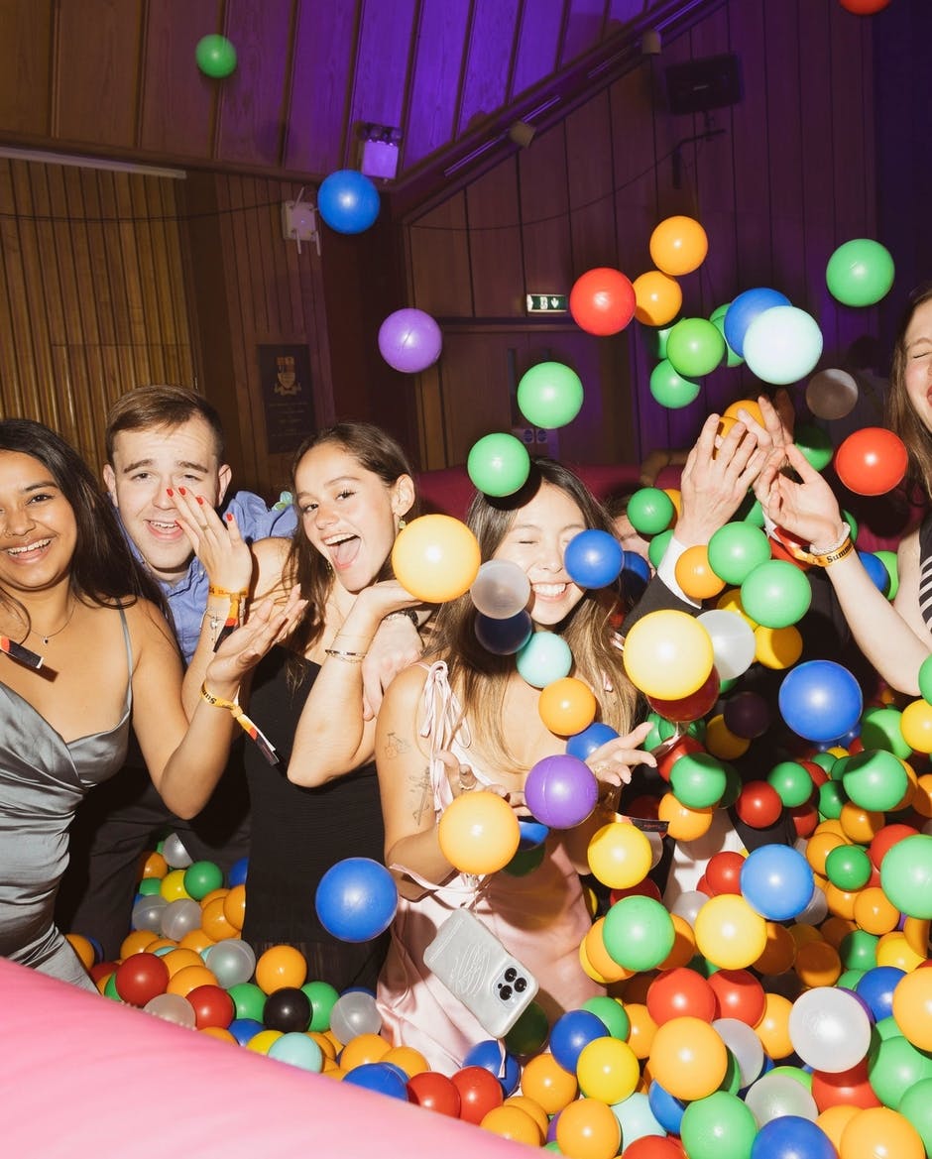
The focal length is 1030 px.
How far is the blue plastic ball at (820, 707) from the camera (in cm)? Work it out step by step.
Edges: (778, 702), (863, 702)
Actual size ≈ 11.1 cm
Apparent size = 863 − 778 = 85 px
Depth = focal length × actual size ÷ apparent size = 1030 × 11.1 ÷ 85 = 134.5 cm
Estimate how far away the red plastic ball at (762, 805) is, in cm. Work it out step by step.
Edges: (759, 780), (759, 830)
Actual size ≈ 9.4 cm
Apparent size = 830 − 780 = 50 px
Depth = focal length × actual size ÷ apparent size = 1030 × 9.4 ÷ 50 = 193.6 cm
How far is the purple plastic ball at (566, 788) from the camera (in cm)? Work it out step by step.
Edges: (561, 754), (561, 830)
Actual size ≈ 10.0 cm
Apparent size = 830 − 754 = 76 px
Depth = focal length × actual size ÷ apparent size = 1030 × 10.0 ÷ 76 = 135.5 cm
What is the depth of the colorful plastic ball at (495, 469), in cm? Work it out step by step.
Edges: (500, 432), (500, 498)
Actual size ≈ 10.0 cm
Apparent size = 498 − 432 = 66 px
Depth = focal length × actual size ÷ apparent size = 1030 × 10.0 ÷ 66 = 156.1 cm
